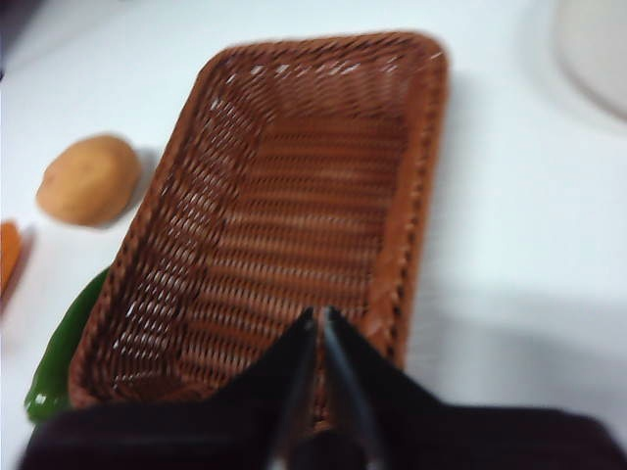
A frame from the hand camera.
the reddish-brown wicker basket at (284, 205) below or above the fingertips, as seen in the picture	above
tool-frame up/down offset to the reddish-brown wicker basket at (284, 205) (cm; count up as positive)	-3
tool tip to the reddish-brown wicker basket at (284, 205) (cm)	22
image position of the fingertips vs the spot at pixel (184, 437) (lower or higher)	higher
